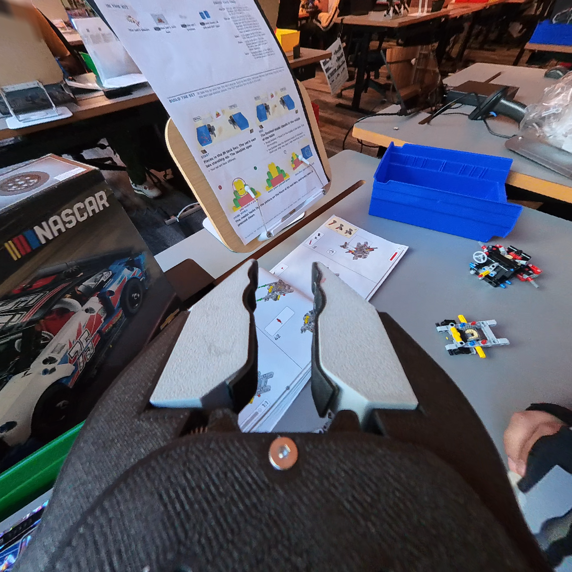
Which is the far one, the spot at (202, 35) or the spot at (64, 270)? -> The spot at (202, 35), by depth.
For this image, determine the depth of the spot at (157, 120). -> Estimated at 1.326 metres.
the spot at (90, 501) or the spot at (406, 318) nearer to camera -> It's the spot at (90, 501).
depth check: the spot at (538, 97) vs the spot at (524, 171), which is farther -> The spot at (538, 97), I'd say.
